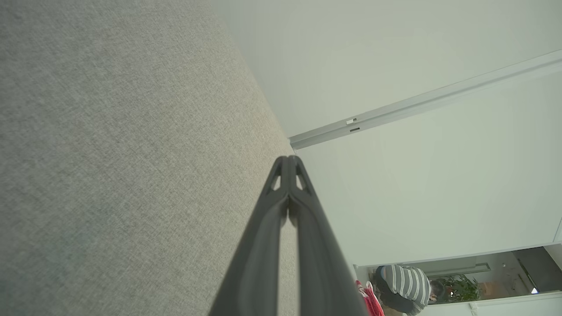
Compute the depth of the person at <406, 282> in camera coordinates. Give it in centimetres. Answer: About 254.3 centimetres from the camera.
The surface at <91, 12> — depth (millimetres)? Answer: Roughly 143 millimetres.
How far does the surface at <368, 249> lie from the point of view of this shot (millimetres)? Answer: 1186 millimetres, roughly.
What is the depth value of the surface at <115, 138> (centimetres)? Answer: 13.7 centimetres from the camera.
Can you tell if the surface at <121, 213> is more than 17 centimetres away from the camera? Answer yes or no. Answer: no
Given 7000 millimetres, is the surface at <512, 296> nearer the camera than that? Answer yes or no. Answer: yes
